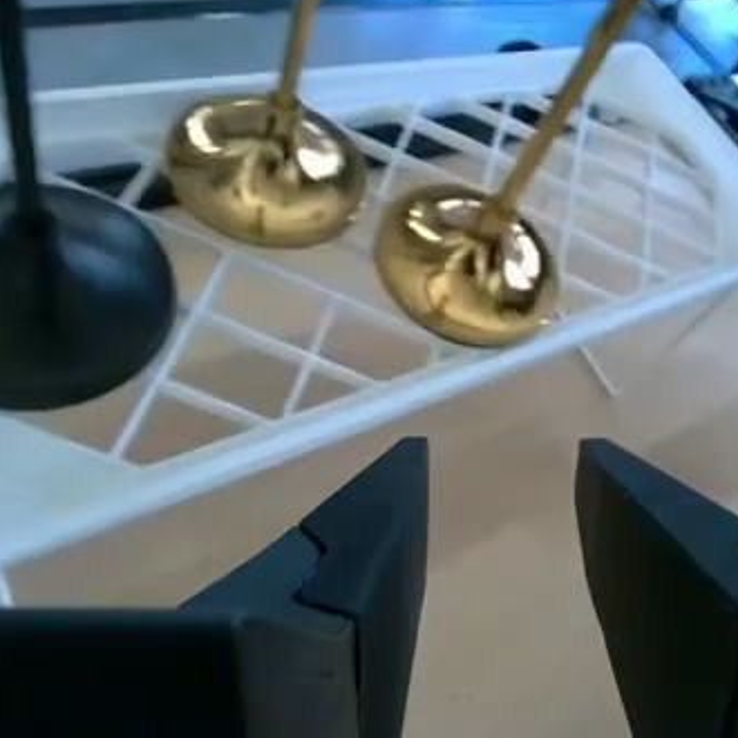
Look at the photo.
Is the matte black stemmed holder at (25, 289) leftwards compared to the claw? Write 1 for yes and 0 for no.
1
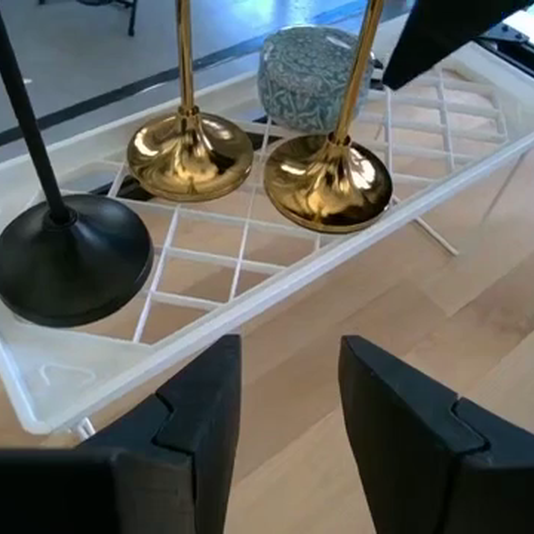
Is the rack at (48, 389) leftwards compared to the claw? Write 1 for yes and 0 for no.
1
